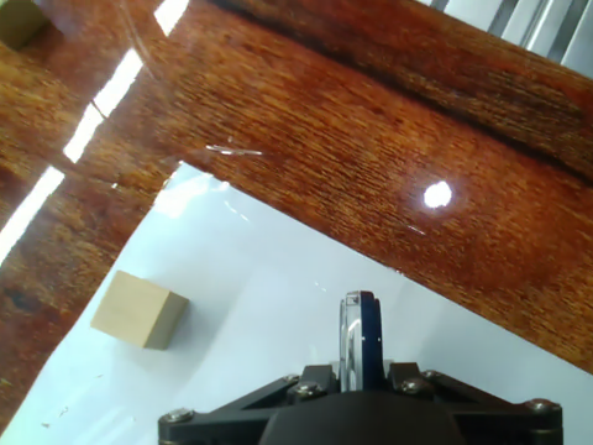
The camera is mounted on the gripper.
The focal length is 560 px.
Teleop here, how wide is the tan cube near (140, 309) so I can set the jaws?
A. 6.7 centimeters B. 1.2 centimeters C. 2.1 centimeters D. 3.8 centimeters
D
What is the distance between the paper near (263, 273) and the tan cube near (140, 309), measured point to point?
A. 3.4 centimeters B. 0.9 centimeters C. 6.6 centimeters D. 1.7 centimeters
C
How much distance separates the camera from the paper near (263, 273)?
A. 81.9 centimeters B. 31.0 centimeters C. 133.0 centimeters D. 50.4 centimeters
B
